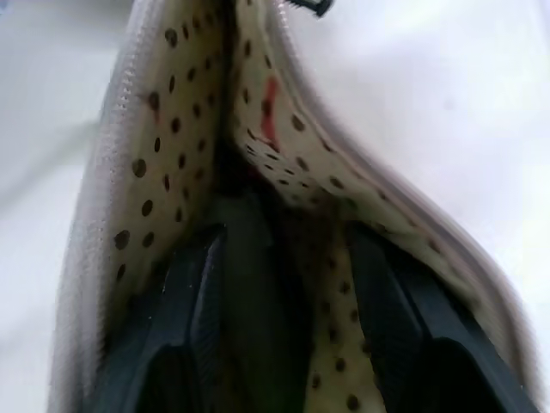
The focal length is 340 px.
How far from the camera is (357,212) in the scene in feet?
0.277

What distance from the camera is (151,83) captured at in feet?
0.222

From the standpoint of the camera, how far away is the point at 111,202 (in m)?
0.061

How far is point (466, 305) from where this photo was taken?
0.065 meters

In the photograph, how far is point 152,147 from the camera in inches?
2.84

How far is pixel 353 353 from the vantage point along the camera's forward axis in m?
0.092

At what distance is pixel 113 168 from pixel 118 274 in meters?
0.020

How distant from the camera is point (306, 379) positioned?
0.117 m

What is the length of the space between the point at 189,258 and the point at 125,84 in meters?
0.038

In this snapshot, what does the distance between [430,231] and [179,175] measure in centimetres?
5.9

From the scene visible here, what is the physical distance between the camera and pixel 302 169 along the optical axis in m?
0.088

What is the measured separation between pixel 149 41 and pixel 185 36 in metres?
0.013

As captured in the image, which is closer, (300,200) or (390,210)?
(390,210)

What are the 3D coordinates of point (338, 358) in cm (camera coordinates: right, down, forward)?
(2.0, 4.5, 9.9)

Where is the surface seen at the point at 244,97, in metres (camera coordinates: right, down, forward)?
(-0.007, -0.029, 0.089)

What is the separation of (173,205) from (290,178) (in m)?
0.036

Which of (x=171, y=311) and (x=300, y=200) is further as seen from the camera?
(x=300, y=200)

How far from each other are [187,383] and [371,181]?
51mm

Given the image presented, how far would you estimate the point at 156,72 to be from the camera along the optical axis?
0.069 metres

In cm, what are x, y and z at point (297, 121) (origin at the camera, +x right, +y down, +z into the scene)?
(0.6, -1.8, 7.3)

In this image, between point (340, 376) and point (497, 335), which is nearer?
point (497, 335)
